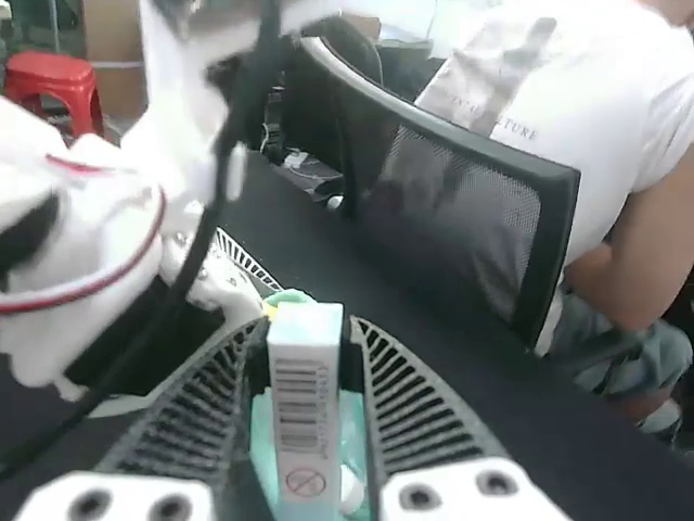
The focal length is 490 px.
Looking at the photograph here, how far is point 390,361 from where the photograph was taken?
0.354 feet

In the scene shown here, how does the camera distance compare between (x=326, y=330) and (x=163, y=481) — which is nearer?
(x=163, y=481)

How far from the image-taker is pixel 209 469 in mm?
82

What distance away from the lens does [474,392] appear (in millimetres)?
406

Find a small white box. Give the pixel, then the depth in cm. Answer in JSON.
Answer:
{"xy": [304, 411], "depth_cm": 12.7}

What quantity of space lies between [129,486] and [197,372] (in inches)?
1.24

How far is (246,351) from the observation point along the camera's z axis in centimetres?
11.4

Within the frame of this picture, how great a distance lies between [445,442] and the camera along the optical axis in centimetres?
8.7

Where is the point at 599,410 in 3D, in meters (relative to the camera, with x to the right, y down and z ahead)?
(0.210, 0.129, 0.422)

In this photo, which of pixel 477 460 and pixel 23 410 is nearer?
pixel 477 460

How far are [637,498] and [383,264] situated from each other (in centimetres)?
29.6

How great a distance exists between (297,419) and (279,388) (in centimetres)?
1.1

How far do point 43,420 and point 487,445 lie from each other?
0.319 metres

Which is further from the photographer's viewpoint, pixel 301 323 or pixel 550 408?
pixel 550 408

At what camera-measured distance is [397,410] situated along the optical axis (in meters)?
0.094

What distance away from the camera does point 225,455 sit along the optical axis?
3.34 inches

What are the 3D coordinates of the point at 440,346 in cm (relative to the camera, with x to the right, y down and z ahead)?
(7.7, 7.7, 44.0)

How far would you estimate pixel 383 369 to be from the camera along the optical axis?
106mm
